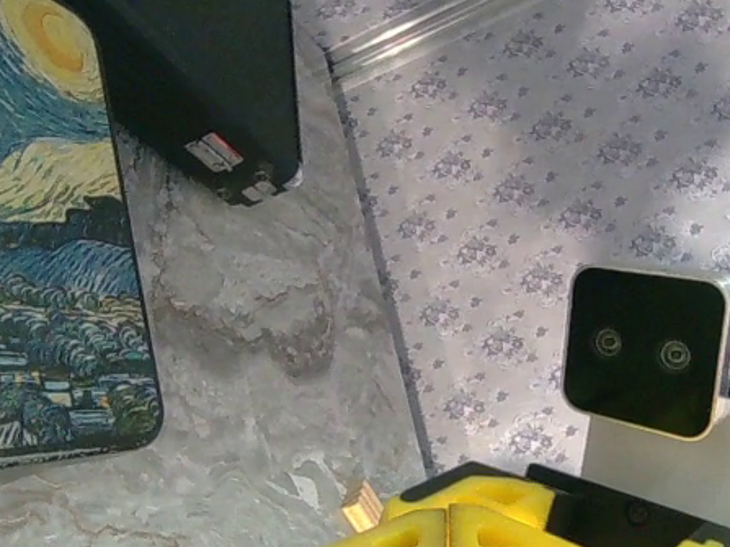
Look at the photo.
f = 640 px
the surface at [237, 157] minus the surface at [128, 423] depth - 19.8 cm
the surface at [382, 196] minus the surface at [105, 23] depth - 44.9 cm
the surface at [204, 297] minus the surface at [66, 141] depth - 18.5 cm
